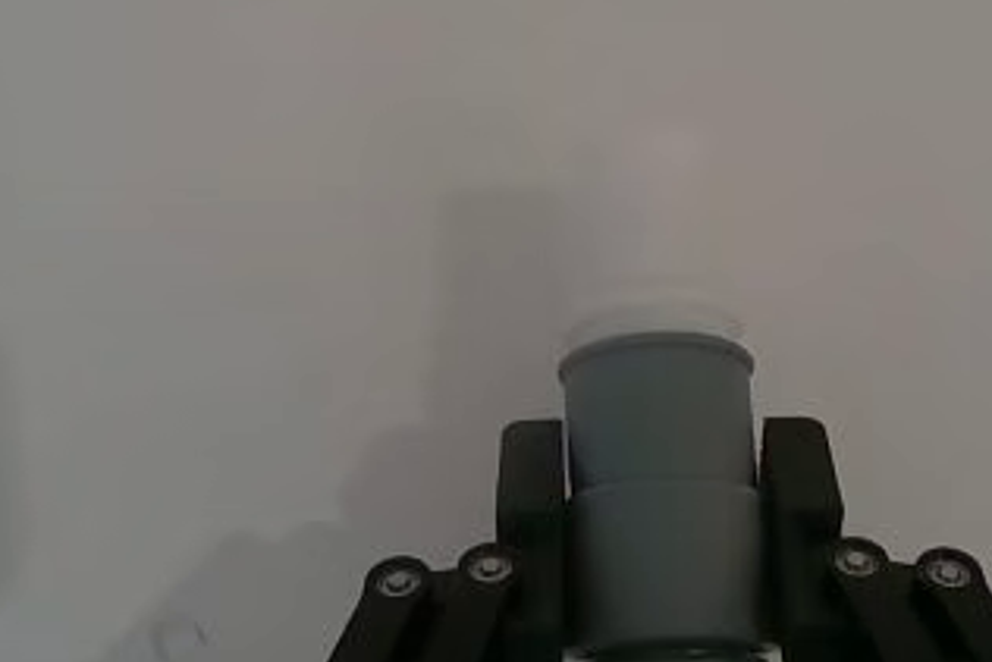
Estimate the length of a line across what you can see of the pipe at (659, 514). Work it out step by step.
Physical size ≈ 2.3 cm
Edges: (574, 520), (762, 509)
Size in the image = √((762 − 574)² + (520 − 509)²) = 188 px
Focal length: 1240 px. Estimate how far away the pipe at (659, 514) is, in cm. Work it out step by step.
Depth = focal length × physical size ÷ size in the image = 1240 × 2.3 ÷ 188 = 15.2 cm
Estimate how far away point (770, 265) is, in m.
0.198
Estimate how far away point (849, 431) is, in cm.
19.0
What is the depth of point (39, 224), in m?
0.207
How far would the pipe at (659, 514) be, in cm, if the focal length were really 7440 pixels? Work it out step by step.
Depth = focal length × physical size ÷ size in the image = 7440 × 2.3 ÷ 188 = 91.0 cm
